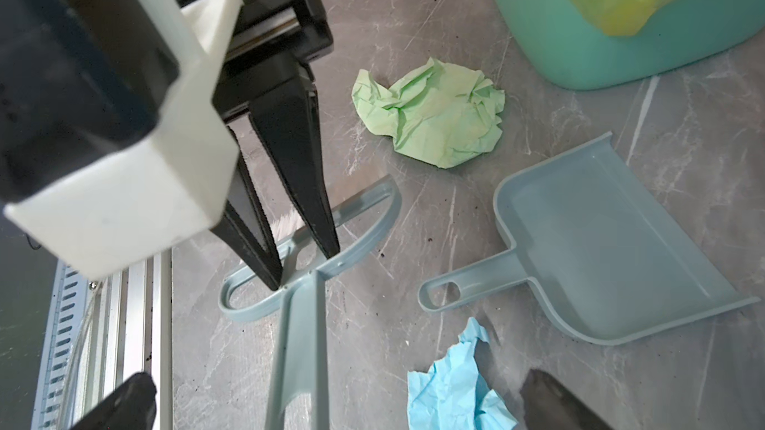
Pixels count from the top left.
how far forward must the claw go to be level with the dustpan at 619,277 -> 5.4 inches.
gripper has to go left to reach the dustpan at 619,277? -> No.
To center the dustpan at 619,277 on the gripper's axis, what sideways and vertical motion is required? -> Right 7.7 inches, then down 3.4 inches.
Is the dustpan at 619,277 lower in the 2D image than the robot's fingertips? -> No.
